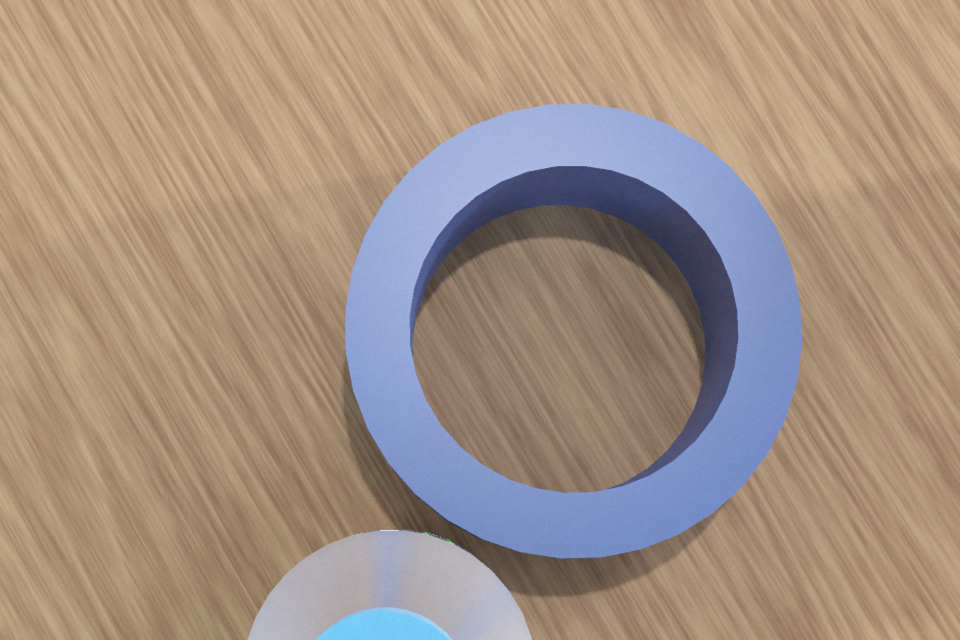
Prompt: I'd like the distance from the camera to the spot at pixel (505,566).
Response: 426 mm

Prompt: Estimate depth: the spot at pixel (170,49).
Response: 440 mm

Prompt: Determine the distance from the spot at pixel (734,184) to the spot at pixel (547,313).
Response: 67 mm

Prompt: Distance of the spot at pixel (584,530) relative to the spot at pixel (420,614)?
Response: 93 mm

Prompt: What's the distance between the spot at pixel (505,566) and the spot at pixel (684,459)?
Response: 67 mm

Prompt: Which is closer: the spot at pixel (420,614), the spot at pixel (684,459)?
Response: the spot at pixel (420,614)

